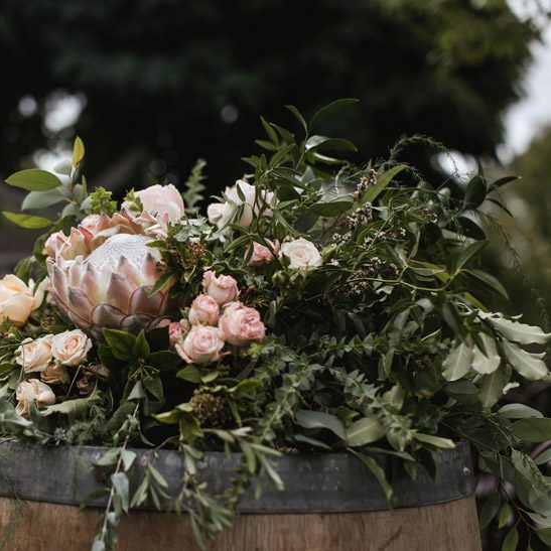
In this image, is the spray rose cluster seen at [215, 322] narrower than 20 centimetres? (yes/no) Yes.
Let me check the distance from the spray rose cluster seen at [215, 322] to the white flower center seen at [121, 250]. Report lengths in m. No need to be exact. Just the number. 0.14
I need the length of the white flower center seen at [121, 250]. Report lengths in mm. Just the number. 77
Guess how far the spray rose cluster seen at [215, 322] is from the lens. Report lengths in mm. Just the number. 1246
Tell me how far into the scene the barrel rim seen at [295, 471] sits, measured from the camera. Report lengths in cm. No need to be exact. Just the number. 119
